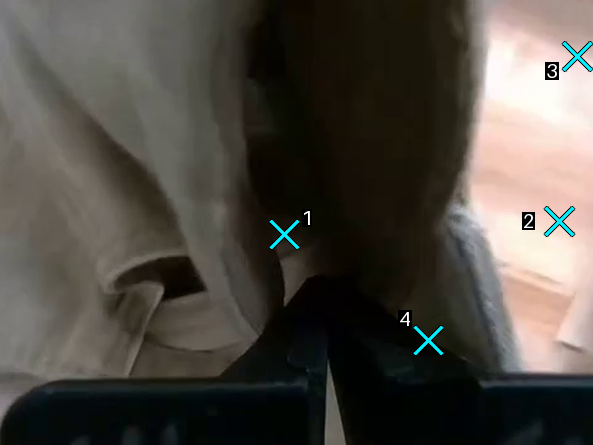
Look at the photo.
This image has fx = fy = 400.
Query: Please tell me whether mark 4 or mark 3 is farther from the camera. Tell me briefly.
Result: Of mark 4 and mark 3, the one with the larger depth is mark 3.
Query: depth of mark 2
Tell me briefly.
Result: The range from the camera to mark 2 is 17.1 centimetres.
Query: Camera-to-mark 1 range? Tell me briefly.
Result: Measured from the camera, mark 1 is 15.4 centimetres away.
